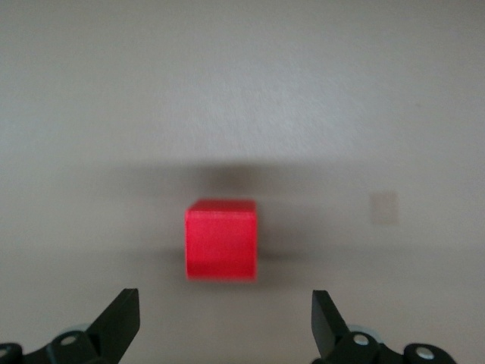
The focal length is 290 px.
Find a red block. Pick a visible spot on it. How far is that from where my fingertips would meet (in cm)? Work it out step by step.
Where the fingertips would meet: pixel (226, 296), depth ≈ 16.4 cm
Red block: pixel (220, 225), depth ≈ 18.6 cm
Ahead = object depth - fingertip depth = 18.6 - 16.4 = 2.2 cm
Right of the fingertips ≈ -0.5 cm
Down from the fingertips ≈ -3.7 cm
Total distance = √(ahead² + right² + down²) = √(2.2² + (-0.5)² + (-3.7)²) = 4.3 cm
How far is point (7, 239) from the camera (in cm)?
26.0
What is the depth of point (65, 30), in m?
0.232
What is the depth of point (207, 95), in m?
0.237
